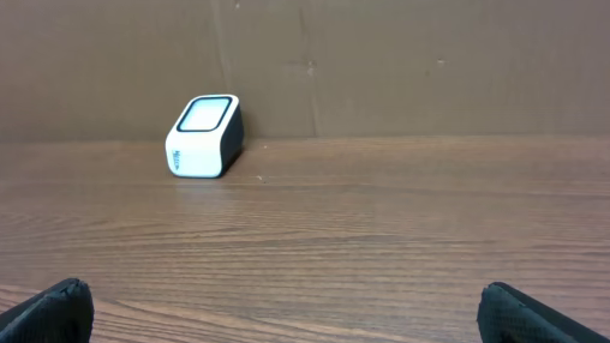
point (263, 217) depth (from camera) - 462mm.
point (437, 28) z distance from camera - 538mm.
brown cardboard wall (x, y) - (394, 26)
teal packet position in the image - Not in frame.
